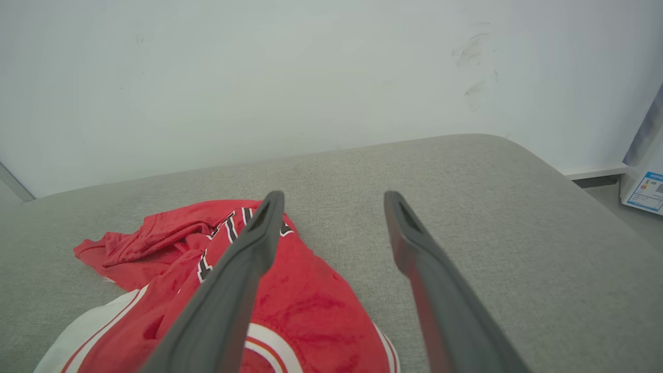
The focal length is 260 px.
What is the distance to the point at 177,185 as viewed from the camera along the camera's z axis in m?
0.461

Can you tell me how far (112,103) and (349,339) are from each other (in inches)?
31.25

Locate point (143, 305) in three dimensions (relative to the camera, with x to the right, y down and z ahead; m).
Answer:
(-0.167, 0.110, 0.221)

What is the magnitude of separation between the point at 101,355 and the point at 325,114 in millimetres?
581

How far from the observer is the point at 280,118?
65.3 centimetres

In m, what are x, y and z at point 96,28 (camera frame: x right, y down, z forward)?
(-0.521, -0.345, 0.536)

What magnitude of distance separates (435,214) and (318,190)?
16.3cm

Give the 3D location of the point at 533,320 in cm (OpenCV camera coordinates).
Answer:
(16.9, 11.5, 20.2)

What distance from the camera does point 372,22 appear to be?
1.763ft

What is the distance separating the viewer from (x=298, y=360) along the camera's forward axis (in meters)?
0.185

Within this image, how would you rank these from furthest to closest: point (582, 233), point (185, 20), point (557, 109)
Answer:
1. point (557, 109)
2. point (185, 20)
3. point (582, 233)

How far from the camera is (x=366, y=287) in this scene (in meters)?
0.244

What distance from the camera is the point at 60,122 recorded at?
65.8cm

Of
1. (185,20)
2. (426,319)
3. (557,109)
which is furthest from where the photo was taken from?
(557,109)

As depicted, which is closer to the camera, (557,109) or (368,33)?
(368,33)

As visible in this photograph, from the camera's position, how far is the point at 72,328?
0.229 m

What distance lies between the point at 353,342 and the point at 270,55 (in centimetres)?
58.2

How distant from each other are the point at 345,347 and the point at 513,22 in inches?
27.59

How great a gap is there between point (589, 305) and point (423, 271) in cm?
24.7

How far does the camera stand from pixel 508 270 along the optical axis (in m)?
0.240

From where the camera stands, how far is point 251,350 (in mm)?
186

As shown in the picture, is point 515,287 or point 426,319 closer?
point 426,319

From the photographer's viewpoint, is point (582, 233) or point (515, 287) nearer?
point (515, 287)
